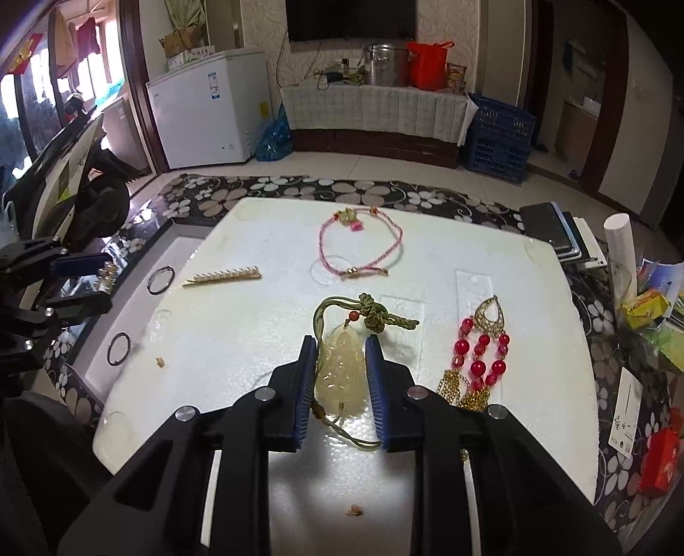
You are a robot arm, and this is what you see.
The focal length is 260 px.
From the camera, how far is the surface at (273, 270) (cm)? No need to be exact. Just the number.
19
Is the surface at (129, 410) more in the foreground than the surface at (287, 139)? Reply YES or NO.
YES
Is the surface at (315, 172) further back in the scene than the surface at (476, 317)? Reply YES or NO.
YES
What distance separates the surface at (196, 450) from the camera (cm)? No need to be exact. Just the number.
5
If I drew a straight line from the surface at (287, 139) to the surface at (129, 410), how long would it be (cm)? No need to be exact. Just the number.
187
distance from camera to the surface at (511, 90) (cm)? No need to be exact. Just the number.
115
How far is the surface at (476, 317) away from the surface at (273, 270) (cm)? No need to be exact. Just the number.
15
